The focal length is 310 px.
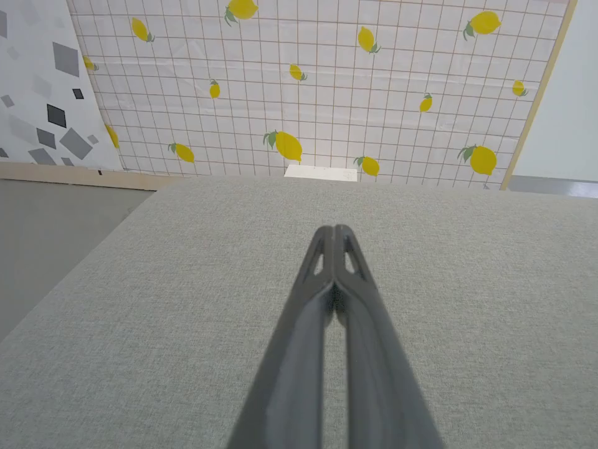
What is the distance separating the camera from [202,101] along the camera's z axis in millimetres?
903

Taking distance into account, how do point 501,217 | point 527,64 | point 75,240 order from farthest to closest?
1. point 75,240
2. point 527,64
3. point 501,217

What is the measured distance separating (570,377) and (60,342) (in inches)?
14.71

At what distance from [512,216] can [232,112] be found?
79.1 centimetres

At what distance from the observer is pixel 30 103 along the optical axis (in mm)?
984

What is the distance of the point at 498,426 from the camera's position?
17.4 cm

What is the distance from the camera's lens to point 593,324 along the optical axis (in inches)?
8.72

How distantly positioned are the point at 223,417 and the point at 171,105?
93.3 centimetres

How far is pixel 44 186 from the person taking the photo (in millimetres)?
1172

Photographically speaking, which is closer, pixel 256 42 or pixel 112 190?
pixel 256 42

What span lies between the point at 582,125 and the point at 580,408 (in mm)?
1170

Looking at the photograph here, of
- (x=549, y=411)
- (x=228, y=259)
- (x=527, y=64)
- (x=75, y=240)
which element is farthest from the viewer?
(x=75, y=240)

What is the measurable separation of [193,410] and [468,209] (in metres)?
0.350

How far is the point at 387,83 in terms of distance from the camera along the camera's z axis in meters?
0.796

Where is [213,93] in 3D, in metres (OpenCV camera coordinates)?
(-0.246, -0.377, 0.885)

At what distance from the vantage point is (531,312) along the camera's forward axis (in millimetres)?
236

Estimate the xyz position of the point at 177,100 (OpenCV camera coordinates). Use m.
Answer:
(-0.357, -0.366, 0.913)

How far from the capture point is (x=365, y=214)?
1.183 ft

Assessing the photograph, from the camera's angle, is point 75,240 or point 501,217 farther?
point 75,240

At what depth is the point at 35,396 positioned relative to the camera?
21.2 cm

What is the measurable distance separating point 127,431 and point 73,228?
993 millimetres

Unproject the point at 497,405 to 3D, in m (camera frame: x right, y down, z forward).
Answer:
(0.125, 0.114, 0.183)

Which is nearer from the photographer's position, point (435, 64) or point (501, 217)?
point (501, 217)
